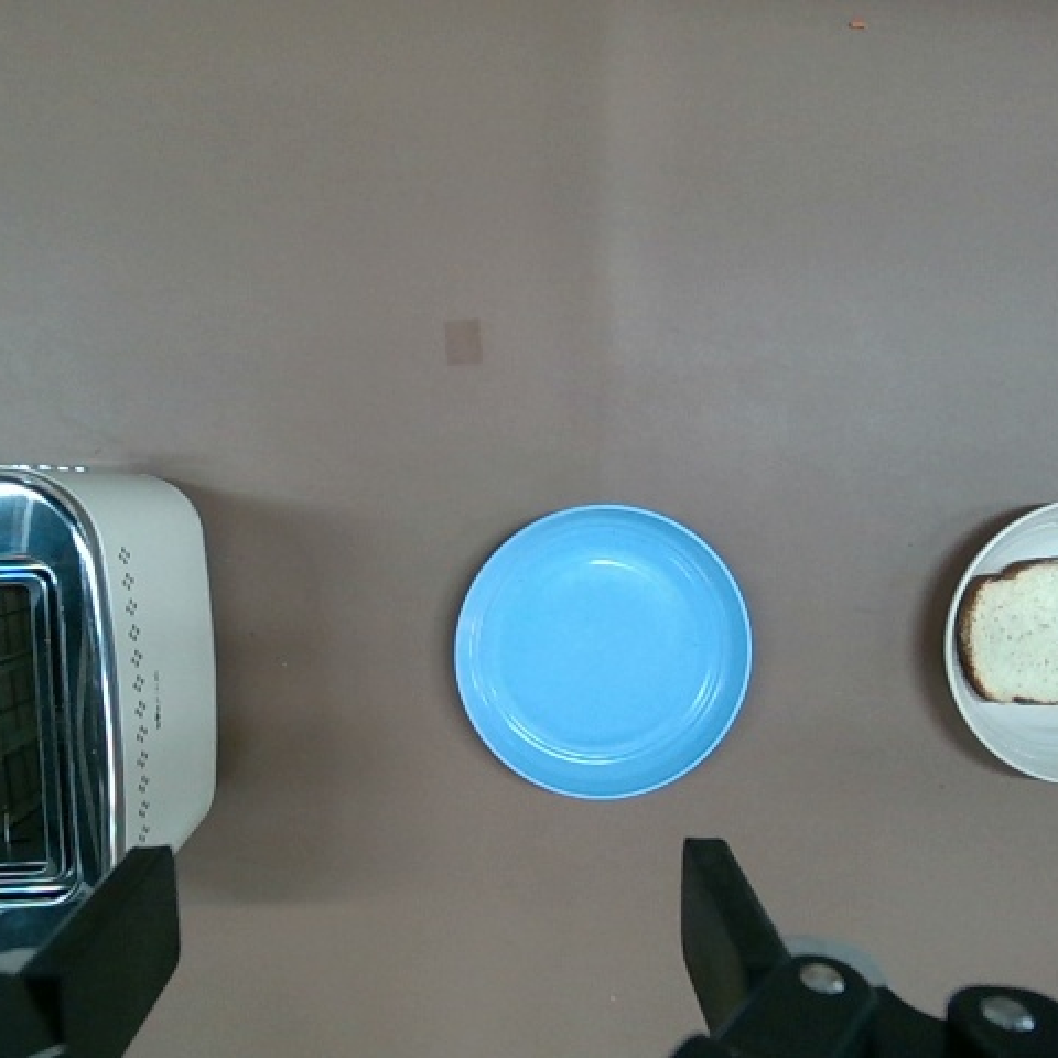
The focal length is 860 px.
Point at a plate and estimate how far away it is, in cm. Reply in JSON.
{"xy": [602, 649], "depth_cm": 58.3}
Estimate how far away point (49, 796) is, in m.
0.41
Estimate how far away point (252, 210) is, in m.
0.56
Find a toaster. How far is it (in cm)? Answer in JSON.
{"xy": [49, 583], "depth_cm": 39.8}
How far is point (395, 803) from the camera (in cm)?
59.1
